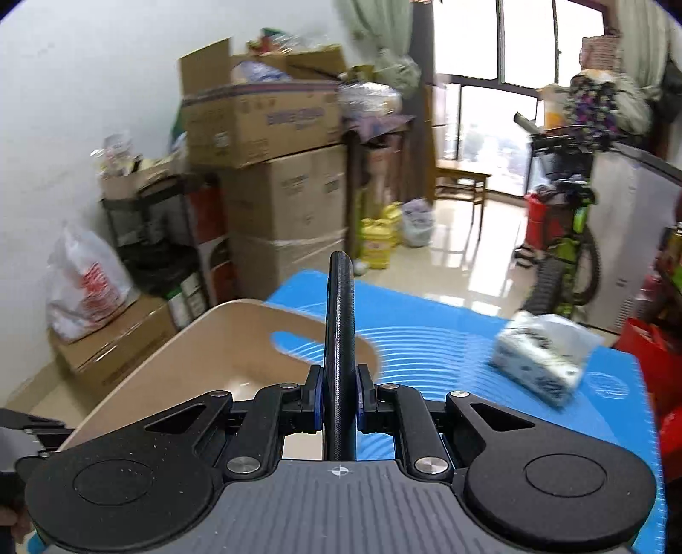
- Determine whether the point at (368, 296) is positioned farther from the camera than the point at (481, 386). (Y/N)
= Y
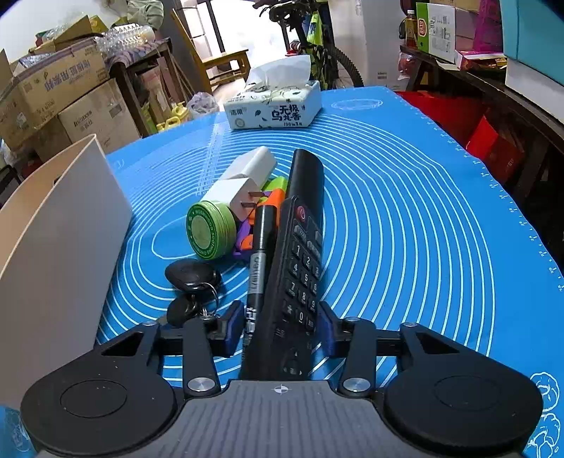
- Determine whether the point at (181, 61) is positioned farther from the camera than the point at (289, 224). (Y/N)
= Y
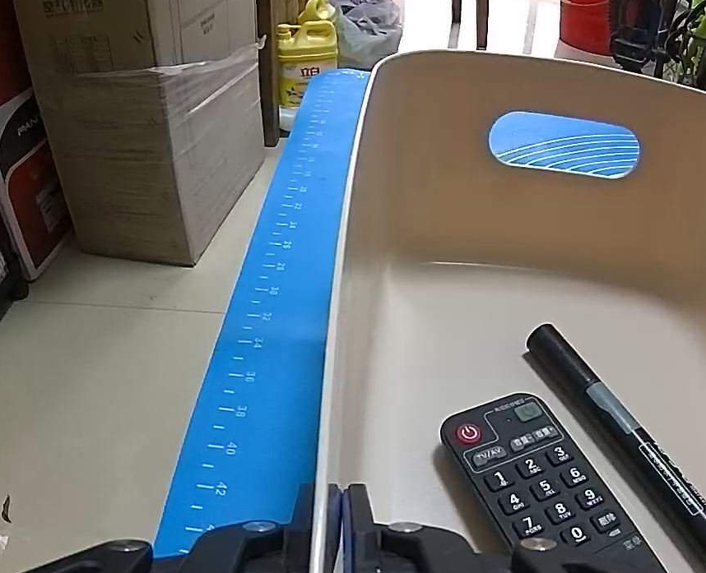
- Determine whether the point at (475, 329) is positioned farther from the camera than the point at (49, 127). (Y/N)
= N
